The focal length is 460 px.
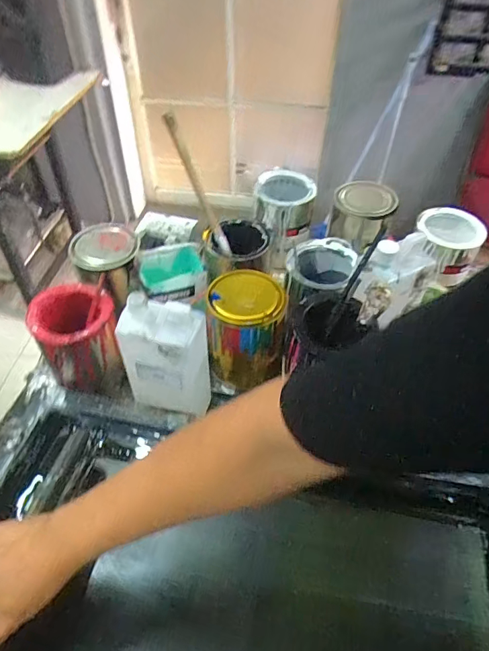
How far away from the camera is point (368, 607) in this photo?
0.490 meters

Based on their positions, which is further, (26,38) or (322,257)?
(26,38)

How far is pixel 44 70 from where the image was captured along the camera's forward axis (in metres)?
1.716

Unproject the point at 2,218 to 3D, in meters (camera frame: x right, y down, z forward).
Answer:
(-0.798, -0.353, 1.510)

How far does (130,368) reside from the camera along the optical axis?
578mm

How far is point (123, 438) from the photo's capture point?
2.044 feet

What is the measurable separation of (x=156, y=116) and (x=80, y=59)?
39.4cm

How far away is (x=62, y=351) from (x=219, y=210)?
179.9 cm

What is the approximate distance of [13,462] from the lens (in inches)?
22.63

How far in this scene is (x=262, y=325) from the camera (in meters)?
0.584

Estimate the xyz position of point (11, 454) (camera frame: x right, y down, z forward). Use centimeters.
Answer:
(-29.2, 16.2, 57.5)

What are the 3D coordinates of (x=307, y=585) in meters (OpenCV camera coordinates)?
(0.070, 0.289, 0.508)

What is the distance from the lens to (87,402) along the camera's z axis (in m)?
0.610

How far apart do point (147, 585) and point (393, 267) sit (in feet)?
1.550

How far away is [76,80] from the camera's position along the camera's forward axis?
1.778 m

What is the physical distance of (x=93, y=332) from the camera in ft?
1.948

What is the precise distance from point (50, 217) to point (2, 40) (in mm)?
616

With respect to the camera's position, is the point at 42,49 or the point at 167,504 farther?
the point at 42,49

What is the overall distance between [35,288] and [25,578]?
65.38 inches

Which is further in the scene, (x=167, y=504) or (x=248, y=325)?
(x=248, y=325)

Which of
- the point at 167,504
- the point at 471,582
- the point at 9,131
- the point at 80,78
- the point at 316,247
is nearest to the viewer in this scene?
the point at 167,504

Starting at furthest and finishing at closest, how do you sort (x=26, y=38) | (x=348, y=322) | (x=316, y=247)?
(x=26, y=38) > (x=316, y=247) > (x=348, y=322)

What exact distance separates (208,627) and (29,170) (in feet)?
6.386
